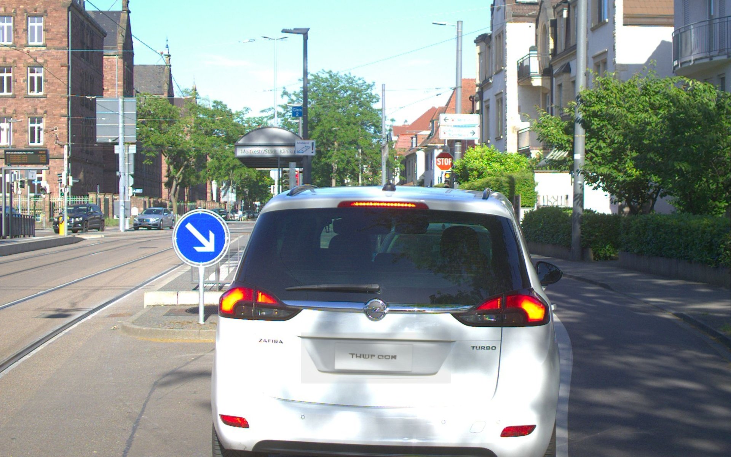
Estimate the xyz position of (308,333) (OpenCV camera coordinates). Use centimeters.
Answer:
(-26, 52, 627)

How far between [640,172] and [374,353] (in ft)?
94.1

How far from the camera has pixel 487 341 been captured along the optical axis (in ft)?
20.4

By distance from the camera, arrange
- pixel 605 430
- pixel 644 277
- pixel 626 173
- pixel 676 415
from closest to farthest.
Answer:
pixel 605 430, pixel 676 415, pixel 644 277, pixel 626 173

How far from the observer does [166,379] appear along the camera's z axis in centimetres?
1138

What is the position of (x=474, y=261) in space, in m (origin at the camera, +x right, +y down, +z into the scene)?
(0.54, 0.18, 6.30)

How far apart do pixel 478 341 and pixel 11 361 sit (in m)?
7.68

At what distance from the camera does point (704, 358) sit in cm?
1383

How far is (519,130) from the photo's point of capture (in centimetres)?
6683

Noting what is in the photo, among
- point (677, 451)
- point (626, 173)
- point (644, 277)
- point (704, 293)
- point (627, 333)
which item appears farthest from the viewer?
point (626, 173)

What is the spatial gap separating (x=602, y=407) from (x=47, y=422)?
14.1 feet

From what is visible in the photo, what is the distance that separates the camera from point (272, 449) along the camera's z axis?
20.7 ft

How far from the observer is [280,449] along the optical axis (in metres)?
6.29

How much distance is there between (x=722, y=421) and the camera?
9881 mm

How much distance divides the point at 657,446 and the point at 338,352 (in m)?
3.28

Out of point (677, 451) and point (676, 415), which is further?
point (676, 415)

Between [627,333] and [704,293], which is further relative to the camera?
[704,293]

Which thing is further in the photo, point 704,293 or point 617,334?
point 704,293

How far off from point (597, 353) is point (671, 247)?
46.6 feet

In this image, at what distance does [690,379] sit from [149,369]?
502cm

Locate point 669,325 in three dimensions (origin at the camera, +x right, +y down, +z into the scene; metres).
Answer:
(4.11, 1.35, 17.48)

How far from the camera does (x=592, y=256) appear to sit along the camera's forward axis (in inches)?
1360

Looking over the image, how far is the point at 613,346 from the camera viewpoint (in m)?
14.8
